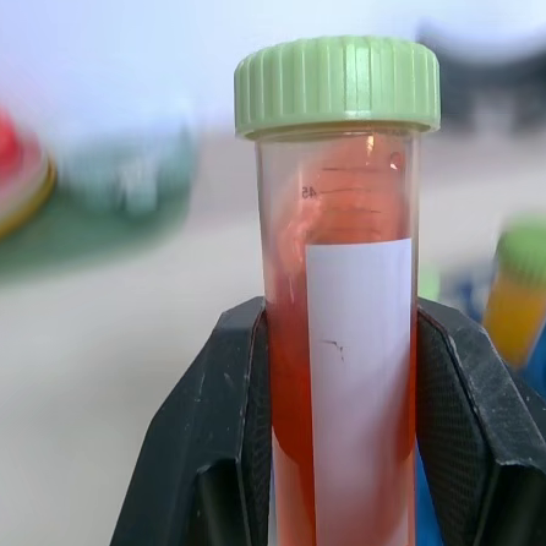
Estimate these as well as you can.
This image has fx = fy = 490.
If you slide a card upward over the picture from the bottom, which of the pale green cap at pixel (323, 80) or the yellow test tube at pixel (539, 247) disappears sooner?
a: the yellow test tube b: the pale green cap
a
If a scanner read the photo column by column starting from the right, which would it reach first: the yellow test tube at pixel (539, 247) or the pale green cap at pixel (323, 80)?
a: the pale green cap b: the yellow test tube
b
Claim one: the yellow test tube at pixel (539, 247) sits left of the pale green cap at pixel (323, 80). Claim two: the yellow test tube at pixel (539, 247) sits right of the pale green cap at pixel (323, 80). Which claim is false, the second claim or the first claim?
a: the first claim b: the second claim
a
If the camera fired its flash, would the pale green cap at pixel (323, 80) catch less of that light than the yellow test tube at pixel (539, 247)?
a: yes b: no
b
